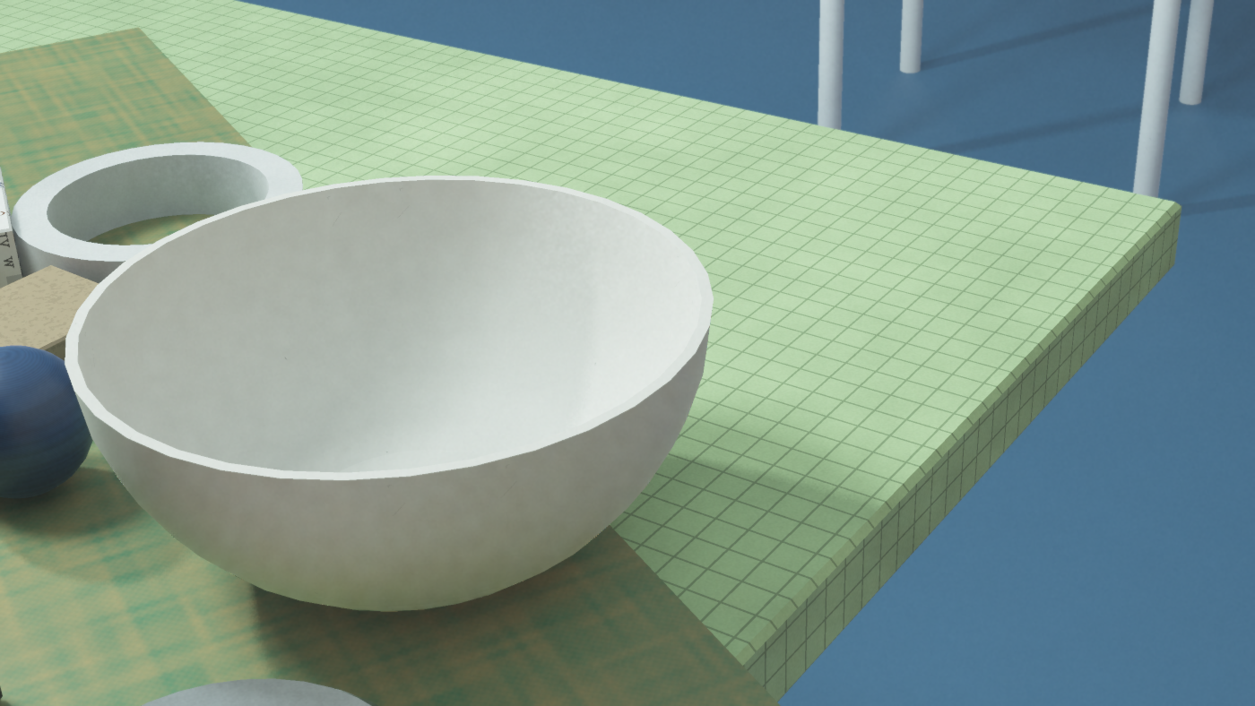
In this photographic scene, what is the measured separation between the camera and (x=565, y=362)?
533 millimetres

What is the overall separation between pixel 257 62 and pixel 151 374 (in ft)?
1.197

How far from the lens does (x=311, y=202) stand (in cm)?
53.5

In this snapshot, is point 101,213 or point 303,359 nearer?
point 303,359

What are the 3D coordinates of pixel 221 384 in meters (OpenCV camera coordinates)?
(-0.114, 0.009, 0.520)

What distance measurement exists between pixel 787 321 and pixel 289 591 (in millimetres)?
222

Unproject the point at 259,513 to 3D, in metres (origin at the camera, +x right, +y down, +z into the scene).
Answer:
(-0.082, 0.036, 0.410)

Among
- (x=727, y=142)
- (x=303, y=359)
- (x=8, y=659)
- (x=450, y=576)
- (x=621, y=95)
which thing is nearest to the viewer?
(x=450, y=576)

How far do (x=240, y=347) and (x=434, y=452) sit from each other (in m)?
0.063

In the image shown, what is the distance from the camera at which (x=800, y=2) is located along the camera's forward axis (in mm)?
2845

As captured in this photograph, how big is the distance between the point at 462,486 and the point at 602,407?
117 millimetres

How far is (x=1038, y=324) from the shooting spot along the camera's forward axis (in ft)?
1.957

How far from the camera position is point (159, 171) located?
0.678 m

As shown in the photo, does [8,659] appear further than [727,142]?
No

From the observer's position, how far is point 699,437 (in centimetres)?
54.3

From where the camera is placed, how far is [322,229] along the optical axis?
21.21 inches

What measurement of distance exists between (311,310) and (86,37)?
0.389 metres

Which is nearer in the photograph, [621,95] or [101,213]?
[101,213]

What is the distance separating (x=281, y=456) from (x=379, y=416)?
3.3 centimetres

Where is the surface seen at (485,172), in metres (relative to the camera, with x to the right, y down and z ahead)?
(-0.055, -0.070, 0.718)

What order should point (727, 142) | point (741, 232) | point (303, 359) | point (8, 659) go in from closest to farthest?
1. point (8, 659)
2. point (303, 359)
3. point (741, 232)
4. point (727, 142)

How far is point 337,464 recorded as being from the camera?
0.524 metres

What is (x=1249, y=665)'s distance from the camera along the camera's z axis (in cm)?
143.1
